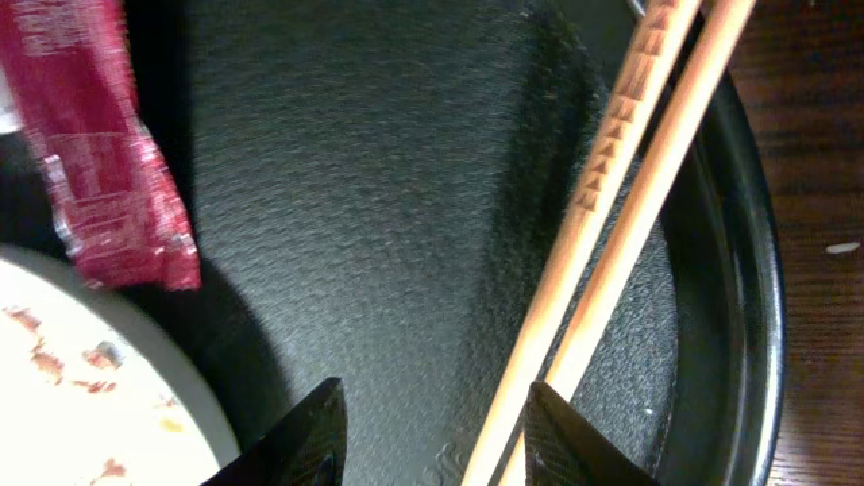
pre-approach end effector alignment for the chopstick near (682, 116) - Right by 47 mm; up by 59 mm.
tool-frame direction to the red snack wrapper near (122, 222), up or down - Up.
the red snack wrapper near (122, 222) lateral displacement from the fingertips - Left by 91 mm.
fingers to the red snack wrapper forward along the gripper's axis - 47 mm.
